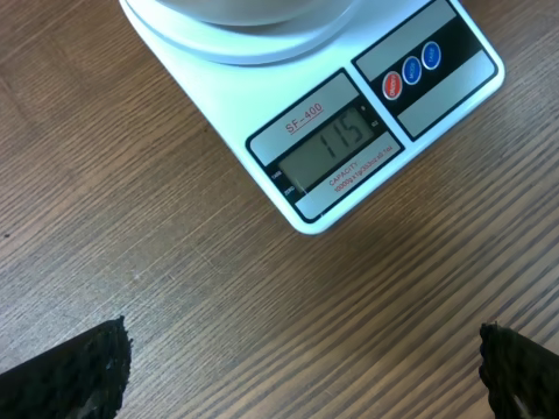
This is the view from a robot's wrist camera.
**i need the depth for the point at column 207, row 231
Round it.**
22 cm.

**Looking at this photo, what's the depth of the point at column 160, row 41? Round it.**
21 cm.

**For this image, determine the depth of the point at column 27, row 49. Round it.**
23 cm.

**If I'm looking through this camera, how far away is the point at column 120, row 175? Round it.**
22 cm.

